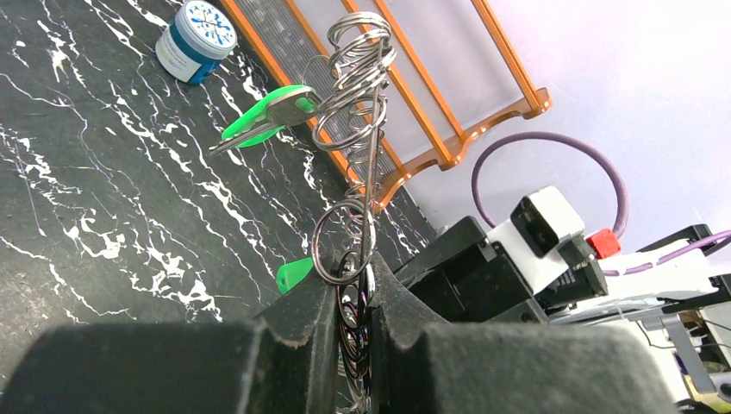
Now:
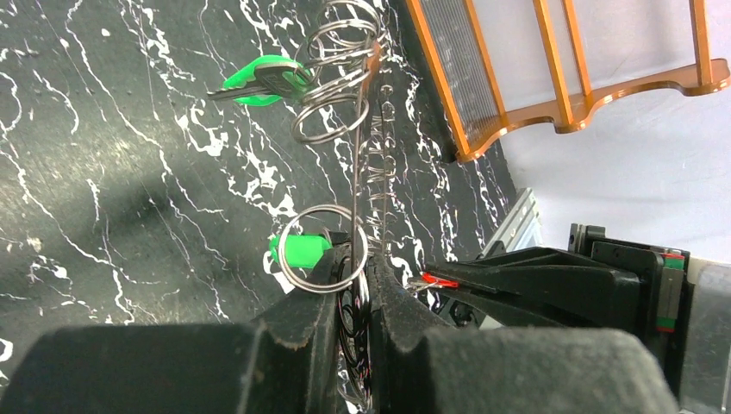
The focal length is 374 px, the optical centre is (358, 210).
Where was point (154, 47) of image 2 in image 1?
[34, 170]
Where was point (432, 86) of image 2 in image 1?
[326, 156]
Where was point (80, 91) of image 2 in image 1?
out of view
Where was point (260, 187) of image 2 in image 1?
[167, 278]
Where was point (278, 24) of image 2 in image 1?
[163, 130]
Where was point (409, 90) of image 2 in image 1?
[306, 163]
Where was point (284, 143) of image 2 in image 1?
[186, 233]
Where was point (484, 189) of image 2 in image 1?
[401, 235]
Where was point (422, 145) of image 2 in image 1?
[329, 208]
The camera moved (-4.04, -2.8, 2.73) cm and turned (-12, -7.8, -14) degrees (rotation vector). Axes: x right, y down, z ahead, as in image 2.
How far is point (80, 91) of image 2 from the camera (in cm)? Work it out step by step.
In image 1: out of view, so can't triangulate
Depth by eye ≈ 23.9 cm
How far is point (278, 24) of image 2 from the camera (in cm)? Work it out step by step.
In image 1: (163, 130)
Lens distortion: small
With the camera's turn undone = (163, 130) rotated by (12, 7.8, 14) degrees = (245, 10)
Shift in x = 245 − 278 = -33 px
Pixels from centre = 245 − 358 = -113 px
Depth = (focal length × move right − pixels from centre × move ahead) ÷ shift = (374 × (-4.04) − (-113) × 2.73) ÷ (-33) = (-1510.96 − (-308.49)) ÷ (-33) = -1202.47 ÷ (-33) = 36.4 cm
